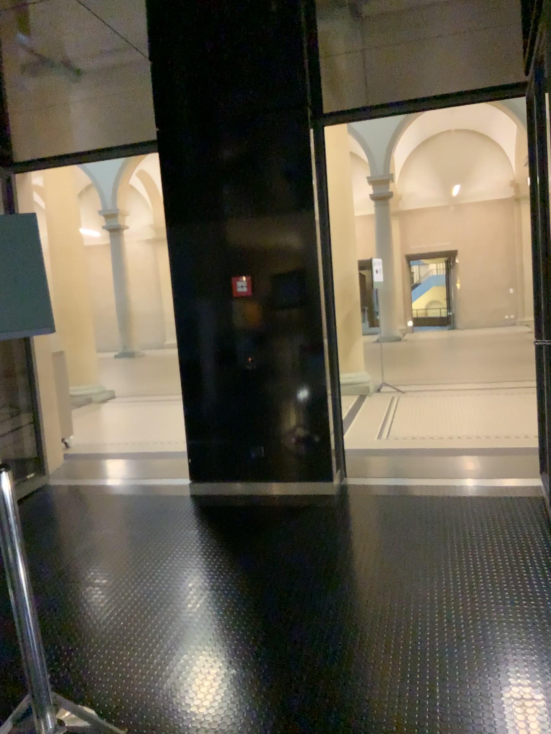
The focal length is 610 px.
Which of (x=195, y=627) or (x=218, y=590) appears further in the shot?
(x=218, y=590)

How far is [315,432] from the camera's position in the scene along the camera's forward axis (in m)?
4.23

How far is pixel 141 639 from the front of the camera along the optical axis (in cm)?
266

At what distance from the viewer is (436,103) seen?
4121 millimetres

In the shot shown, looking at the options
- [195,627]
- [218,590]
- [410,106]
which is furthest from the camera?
[410,106]

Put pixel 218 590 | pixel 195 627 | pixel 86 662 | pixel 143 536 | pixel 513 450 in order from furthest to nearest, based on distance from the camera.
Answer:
pixel 513 450 → pixel 143 536 → pixel 218 590 → pixel 195 627 → pixel 86 662

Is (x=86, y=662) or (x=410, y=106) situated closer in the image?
(x=86, y=662)

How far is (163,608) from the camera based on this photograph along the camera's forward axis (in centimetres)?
291

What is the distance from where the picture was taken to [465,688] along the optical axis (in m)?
2.21

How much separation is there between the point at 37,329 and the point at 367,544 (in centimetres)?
216

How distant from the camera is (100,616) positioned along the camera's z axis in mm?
2865

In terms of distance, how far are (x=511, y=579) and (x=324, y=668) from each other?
112cm

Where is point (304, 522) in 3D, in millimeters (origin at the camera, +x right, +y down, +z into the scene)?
(185, 1005, 3791)

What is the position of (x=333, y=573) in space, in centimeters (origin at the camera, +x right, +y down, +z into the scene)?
(29, 108, 309)

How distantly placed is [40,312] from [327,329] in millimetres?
2324

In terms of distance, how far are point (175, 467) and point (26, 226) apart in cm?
312

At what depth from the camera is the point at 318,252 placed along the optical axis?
4.23 meters

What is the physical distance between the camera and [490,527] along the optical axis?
350cm

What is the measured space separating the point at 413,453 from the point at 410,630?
2.47 m

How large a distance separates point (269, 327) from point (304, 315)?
0.25 m

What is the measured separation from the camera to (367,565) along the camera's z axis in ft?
10.4

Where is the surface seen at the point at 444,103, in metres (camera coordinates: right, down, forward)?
(1.14, -1.71, 4.10)
